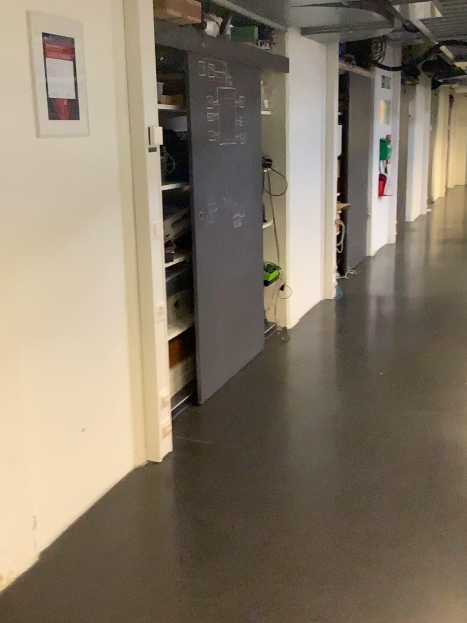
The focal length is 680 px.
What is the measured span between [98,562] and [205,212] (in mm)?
2033

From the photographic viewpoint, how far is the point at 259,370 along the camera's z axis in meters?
4.39

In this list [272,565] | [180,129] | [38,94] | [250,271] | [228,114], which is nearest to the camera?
[38,94]

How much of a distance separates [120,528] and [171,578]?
374 mm

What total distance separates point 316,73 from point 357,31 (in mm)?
457

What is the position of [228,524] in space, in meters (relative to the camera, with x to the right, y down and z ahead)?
(-0.02, 0.82, 2.66)

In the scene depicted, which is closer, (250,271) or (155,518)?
(155,518)

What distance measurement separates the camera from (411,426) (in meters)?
3.48

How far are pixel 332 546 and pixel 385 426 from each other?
3.60 ft

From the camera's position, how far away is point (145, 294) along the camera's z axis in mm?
2999

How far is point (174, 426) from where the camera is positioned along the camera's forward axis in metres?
3.58

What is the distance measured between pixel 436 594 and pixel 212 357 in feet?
6.68

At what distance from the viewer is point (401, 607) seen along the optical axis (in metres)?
2.19

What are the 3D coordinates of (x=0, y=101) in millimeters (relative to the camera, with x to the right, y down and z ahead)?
(-738, -665, 2095)

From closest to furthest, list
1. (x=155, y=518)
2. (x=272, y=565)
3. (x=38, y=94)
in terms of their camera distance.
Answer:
(x=38, y=94) → (x=272, y=565) → (x=155, y=518)

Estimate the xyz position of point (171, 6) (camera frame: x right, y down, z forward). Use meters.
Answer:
(-0.35, -1.71, 3.70)

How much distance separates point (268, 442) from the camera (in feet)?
11.0

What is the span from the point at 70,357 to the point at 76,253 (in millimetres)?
401

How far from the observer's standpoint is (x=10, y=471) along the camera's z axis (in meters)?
2.30

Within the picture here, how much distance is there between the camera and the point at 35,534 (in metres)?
2.46

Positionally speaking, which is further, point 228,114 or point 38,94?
point 228,114

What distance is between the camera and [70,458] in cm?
266
